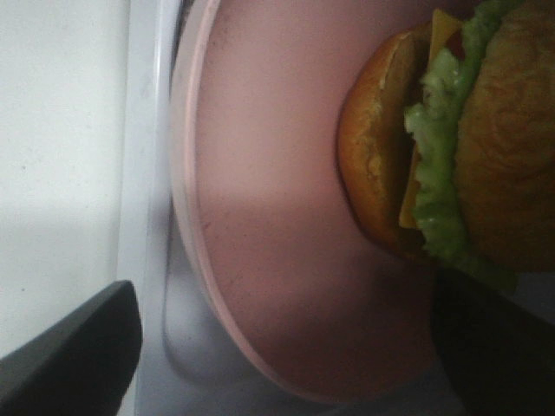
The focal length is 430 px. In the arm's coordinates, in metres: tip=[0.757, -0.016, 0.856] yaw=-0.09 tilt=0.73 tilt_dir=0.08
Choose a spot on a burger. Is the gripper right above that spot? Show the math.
Burger: at (446, 133)
Going straight down, the gripper lands at: (215, 269)
Gap right in the image ≈ 0.058 m
Gap up in the image ≈ 0.043 m
Image right, in the arm's axes = (cos(yaw), sin(yaw)) = (cos(-0.09), sin(-0.09)) = (0.996, -0.090)
Image up, in the arm's axes = (-sin(yaw), cos(yaw)) = (0.090, 0.996)
Move = gap right · image right + gap up · image up = 0.058 · (0.996, -0.090) + 0.043 · (0.090, 0.996) = (0.062, 0.038) m
Goal = tip + move = (0.757, -0.016) + (0.062, 0.038) = (0.819, 0.022) m
Distance to move = √(0.062² + 0.038²) = 0.073 m
Lined up (within 0.02 m)? 0.073 ≥ 0.02, so no
